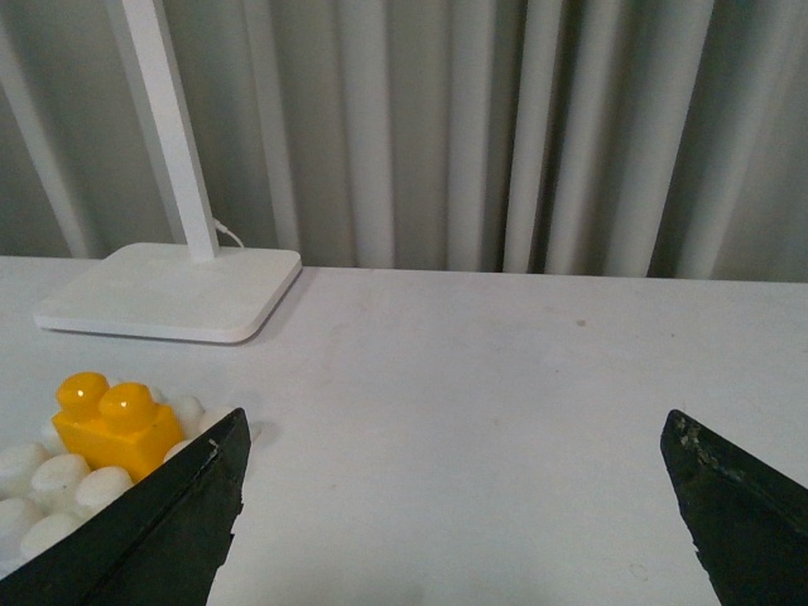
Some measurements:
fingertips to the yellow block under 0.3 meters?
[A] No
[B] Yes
B
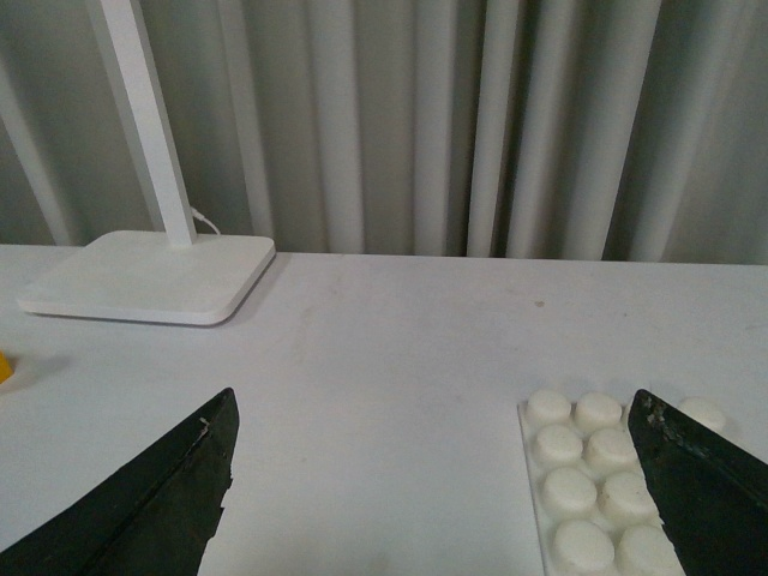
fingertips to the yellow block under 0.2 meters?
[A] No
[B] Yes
A
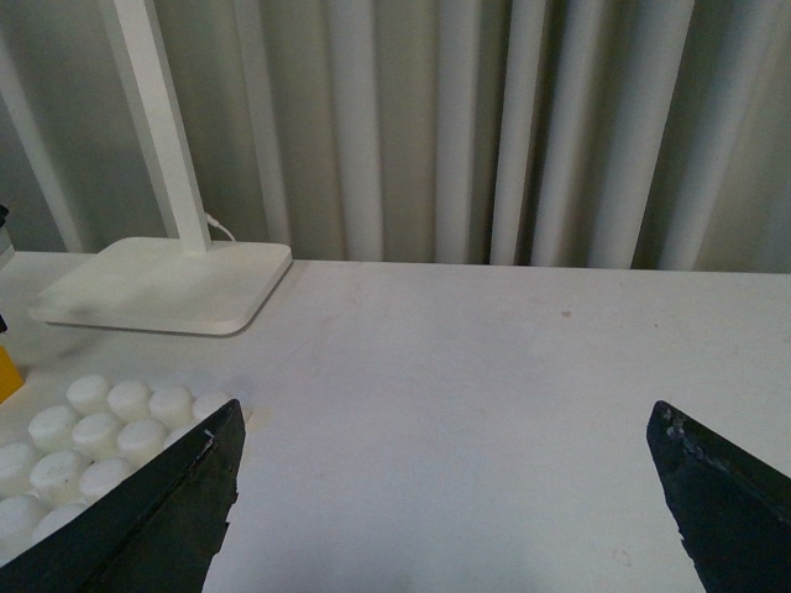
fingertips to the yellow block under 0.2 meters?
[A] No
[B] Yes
A
